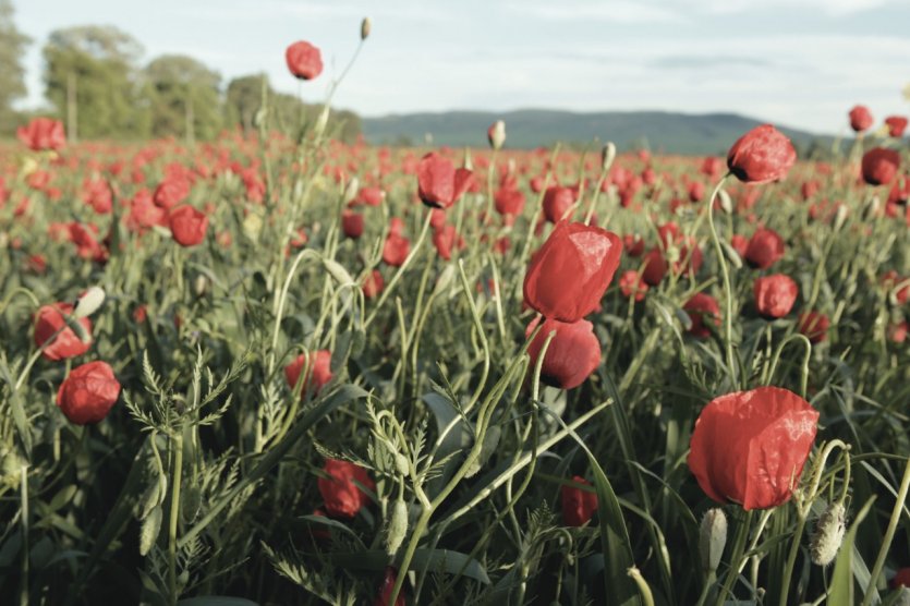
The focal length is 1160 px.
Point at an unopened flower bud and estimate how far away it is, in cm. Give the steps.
Position in the image: (828, 534)
Edge pixels: (819, 565), (838, 503)
Size in pixels = sqrt((838 - 819)^2 + (565 - 503)^2) = 65 px
Real size ≈ 2.4 cm
Distance from the camera = focal length * real size / size in pixels = 1160 * 2.4 / 65 = 42.8 cm
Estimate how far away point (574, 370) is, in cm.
44.2
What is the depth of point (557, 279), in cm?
43.4
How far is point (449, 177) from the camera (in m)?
0.466
